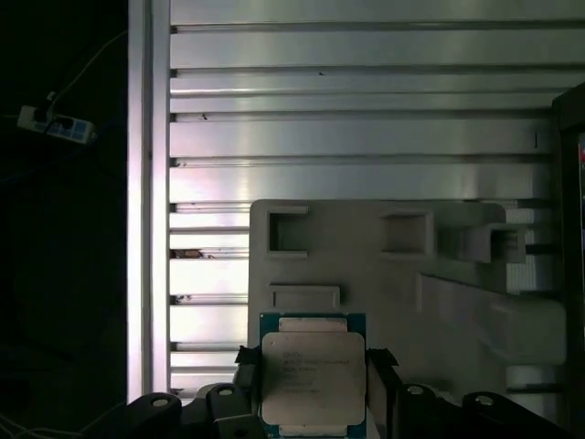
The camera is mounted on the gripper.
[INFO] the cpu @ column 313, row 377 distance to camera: 14 centimeters
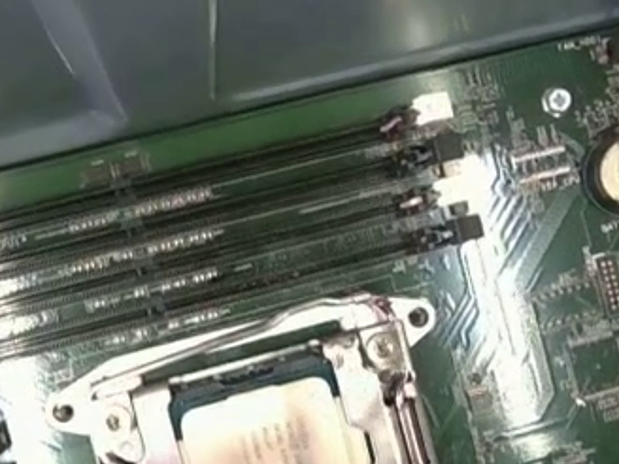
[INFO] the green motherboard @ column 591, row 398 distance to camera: 21 centimeters
